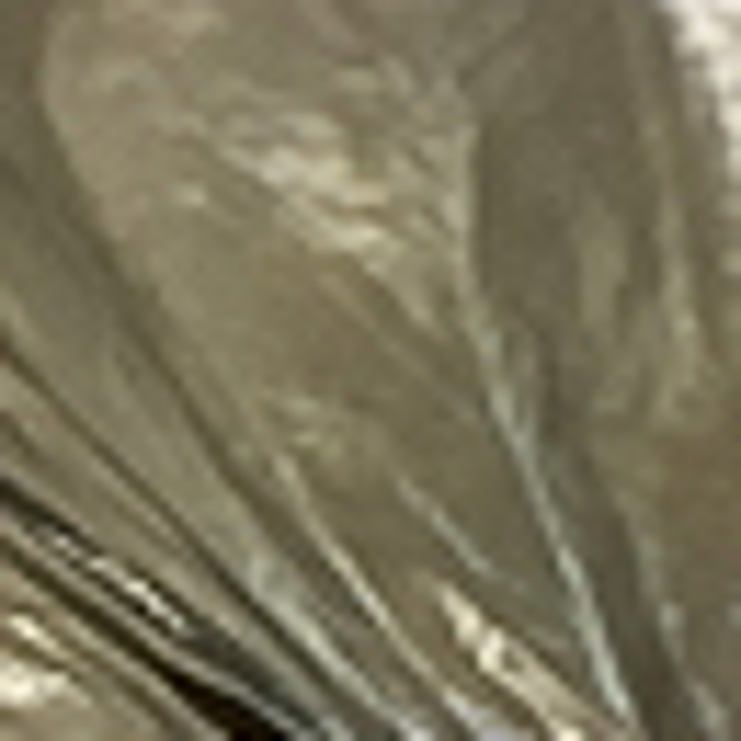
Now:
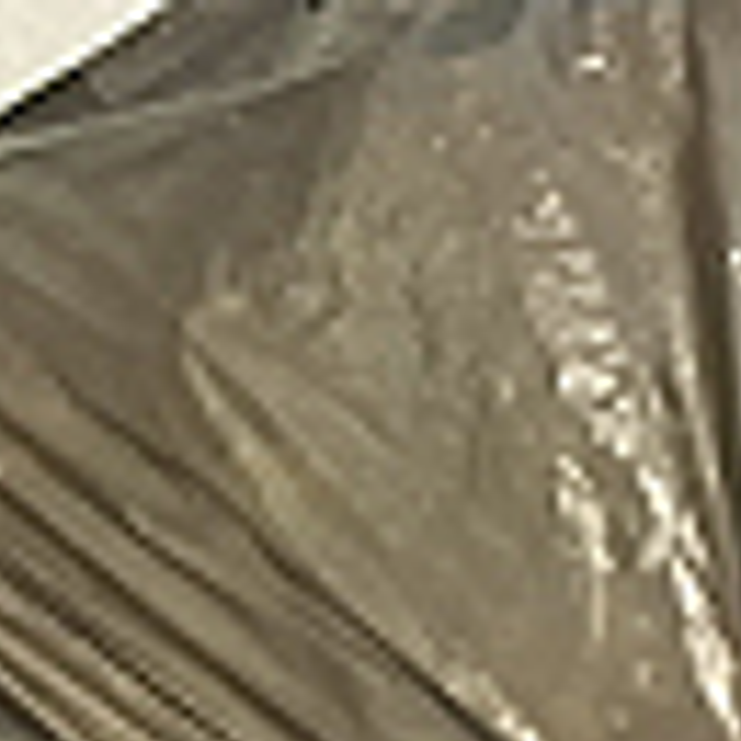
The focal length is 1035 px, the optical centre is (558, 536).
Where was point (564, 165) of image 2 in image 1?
out of view
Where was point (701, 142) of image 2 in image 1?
out of view
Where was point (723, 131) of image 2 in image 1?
out of view
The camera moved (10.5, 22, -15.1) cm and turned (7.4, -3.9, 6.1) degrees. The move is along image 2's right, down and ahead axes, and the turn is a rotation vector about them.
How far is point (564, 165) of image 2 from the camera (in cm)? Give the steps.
In image 1: out of view, so can't triangulate
Depth by eye ≈ 14.0 cm
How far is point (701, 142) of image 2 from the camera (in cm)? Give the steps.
In image 1: out of view, so can't triangulate
Depth by eye ≈ 13.9 cm
